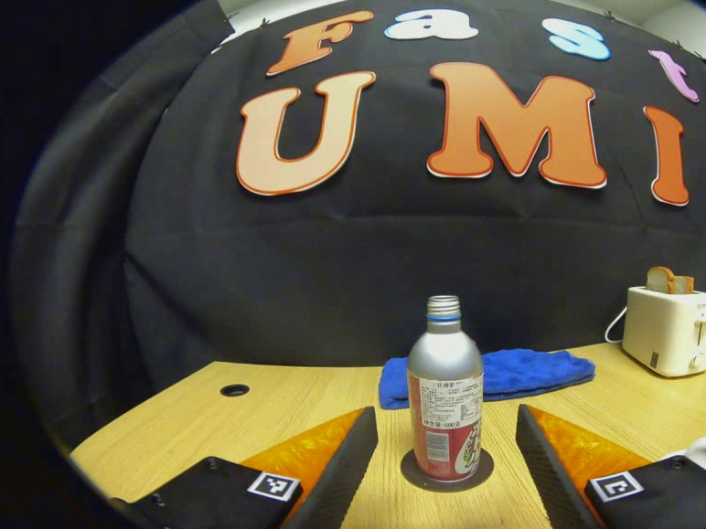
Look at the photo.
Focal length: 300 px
Given the spot at (349, 371) and the round dark coaster located at (479, 479), return the one closer to the camera.
=> round dark coaster located at (479, 479)
Roughly how much farther back than the spot at (302, 480) is the spot at (204, 215) (cm)? A rough figure will do. Just the number.
=> 51
I want to know how far the spot at (462, 383) is from the camera. In cm, please. A rough figure will do. Just the number.
=> 17
Estimate the camera's range to the spot at (348, 232). In cm, please. A rough figure will do. Just the number.
=> 51
Check: the spot at (260, 223) nearer than 30 centimeters to camera? (Y/N)
=> N
The spot at (485, 71) closer than 100 centimeters to the lens? (Y/N)
=> Y
Checking: how far is the round dark coaster located at (479, 479) from the spot at (204, 215) (cm)? A rough figure will do. Just the number.
=> 68
